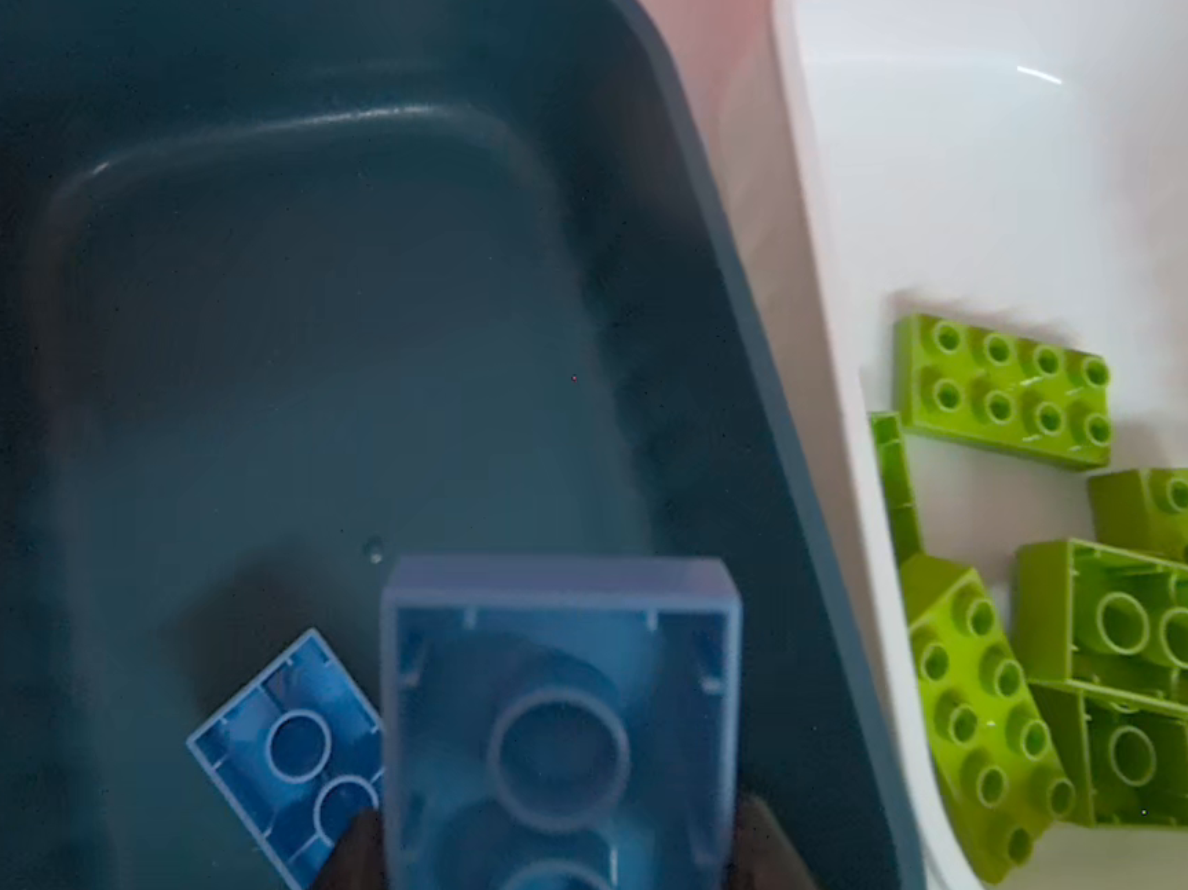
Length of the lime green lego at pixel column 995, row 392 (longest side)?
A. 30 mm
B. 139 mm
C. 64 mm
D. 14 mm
C.
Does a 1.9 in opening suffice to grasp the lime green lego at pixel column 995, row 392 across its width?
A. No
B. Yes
B.
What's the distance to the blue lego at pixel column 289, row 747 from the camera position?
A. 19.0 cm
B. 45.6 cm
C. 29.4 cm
A.
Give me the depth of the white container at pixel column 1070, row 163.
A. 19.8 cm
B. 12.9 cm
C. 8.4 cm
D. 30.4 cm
D.
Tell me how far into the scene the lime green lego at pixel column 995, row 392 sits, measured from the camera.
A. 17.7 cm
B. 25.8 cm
B.
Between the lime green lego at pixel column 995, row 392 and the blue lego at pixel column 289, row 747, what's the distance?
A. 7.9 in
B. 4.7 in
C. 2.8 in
A.
